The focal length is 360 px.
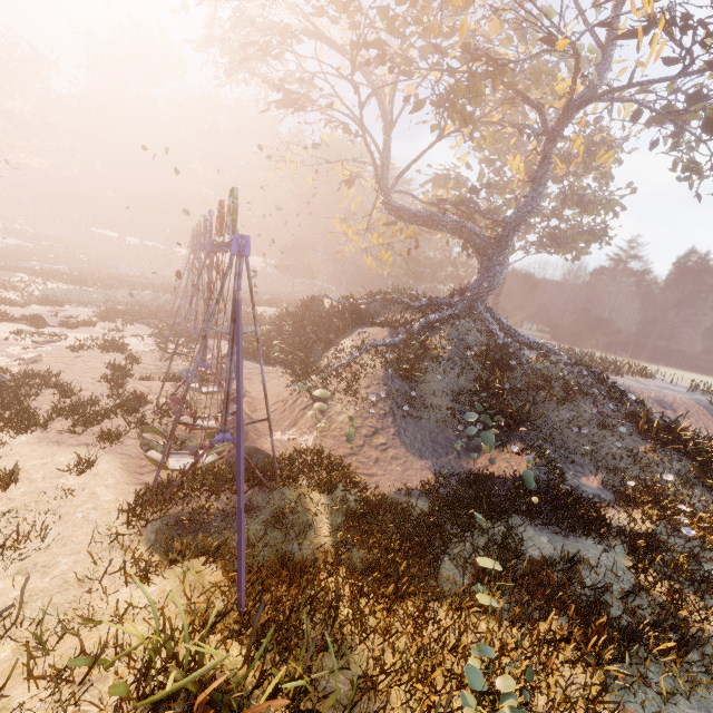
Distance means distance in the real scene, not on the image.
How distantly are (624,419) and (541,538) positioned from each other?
343 inches

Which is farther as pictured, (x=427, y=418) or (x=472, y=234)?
(x=472, y=234)

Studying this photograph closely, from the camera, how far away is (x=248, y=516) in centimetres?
859

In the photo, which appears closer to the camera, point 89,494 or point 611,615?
point 611,615

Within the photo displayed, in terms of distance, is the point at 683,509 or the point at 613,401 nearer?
the point at 683,509

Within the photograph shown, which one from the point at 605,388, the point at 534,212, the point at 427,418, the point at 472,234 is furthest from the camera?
the point at 472,234

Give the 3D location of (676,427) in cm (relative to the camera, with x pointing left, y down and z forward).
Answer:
(-1249, 276, 1390)

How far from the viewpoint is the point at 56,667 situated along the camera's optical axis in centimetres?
412

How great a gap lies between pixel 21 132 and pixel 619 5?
7839 centimetres

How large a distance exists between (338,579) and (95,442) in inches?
318

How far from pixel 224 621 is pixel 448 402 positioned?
11.8 m

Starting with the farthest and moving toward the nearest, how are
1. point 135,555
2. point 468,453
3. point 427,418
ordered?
point 427,418 > point 468,453 > point 135,555

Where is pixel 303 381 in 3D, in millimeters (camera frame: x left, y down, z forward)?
(2445, 1158, 16469)

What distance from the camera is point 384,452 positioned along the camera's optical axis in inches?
516

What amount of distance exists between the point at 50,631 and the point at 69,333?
2035 centimetres

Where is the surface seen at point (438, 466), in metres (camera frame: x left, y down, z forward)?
(-3.00, 4.02, 13.06)

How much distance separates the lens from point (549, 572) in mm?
8148

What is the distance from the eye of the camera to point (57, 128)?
5859 cm

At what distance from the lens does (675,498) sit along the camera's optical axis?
426 inches

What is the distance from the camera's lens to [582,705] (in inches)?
202

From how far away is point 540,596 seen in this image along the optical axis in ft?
22.7

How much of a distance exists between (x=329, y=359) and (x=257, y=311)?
18.6 meters

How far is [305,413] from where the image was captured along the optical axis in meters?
14.7
